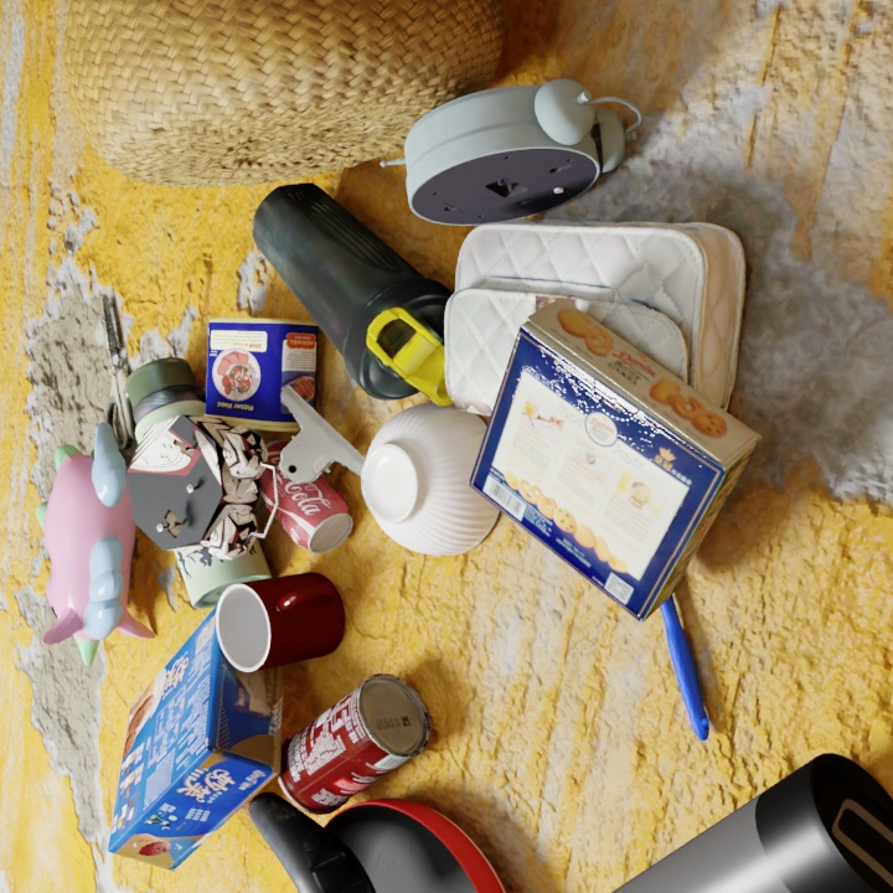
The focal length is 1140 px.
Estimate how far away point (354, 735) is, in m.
0.871
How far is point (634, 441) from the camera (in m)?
0.657
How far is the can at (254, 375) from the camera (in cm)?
98.3
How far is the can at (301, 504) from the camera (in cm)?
95.3
